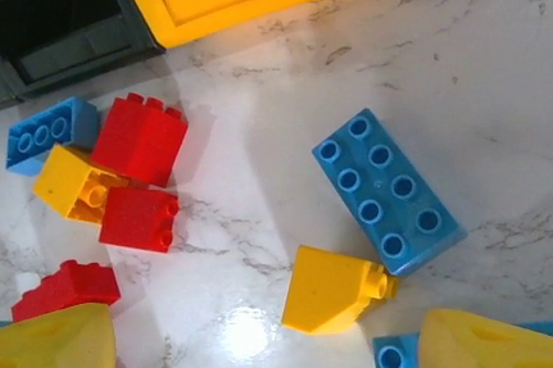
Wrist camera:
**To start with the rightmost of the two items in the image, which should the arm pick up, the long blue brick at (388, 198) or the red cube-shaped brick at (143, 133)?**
the long blue brick

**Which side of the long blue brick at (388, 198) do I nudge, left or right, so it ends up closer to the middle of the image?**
right

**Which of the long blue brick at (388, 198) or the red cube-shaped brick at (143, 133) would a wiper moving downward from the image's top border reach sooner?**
the red cube-shaped brick

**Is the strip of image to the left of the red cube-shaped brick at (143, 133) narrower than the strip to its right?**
yes

